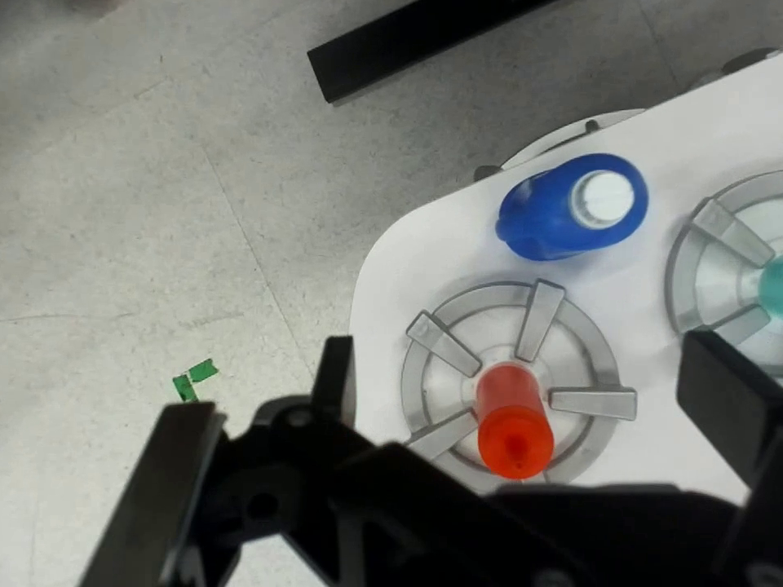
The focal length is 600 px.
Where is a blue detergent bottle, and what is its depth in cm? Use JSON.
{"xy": [573, 209], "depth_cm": 24.8}
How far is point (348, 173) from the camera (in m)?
0.84
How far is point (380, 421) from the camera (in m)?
0.39
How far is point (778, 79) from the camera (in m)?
0.34
